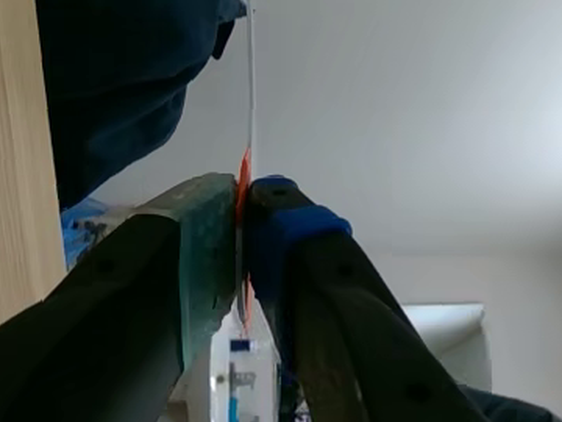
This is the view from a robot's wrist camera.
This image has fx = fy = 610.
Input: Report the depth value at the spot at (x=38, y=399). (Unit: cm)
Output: Roughly 6.6 centimetres from the viewpoint.
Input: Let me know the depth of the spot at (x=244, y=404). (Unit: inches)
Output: I'd estimate 95.3 inches.
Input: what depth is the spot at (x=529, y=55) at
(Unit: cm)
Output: 131.7 centimetres or so.
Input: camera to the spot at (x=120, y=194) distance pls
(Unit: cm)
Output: About 202.6 centimetres from the camera.
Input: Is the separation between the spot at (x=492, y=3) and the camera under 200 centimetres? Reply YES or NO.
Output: YES
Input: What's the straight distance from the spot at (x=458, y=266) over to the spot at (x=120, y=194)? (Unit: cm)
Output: Somewhere around 140.8 centimetres.
